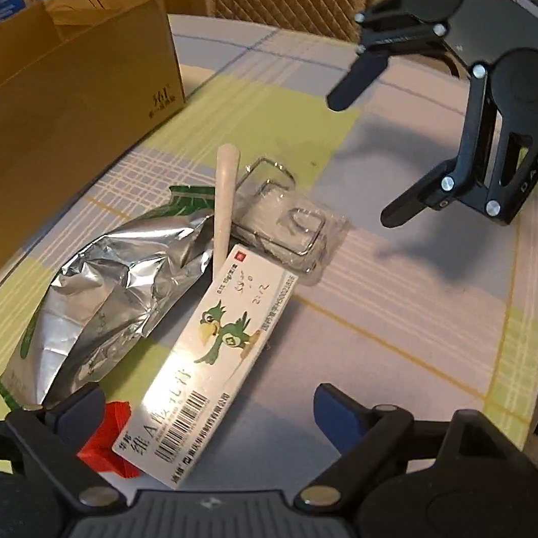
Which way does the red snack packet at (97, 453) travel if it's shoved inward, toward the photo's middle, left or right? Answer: right
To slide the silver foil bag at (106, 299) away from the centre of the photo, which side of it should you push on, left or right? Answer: right
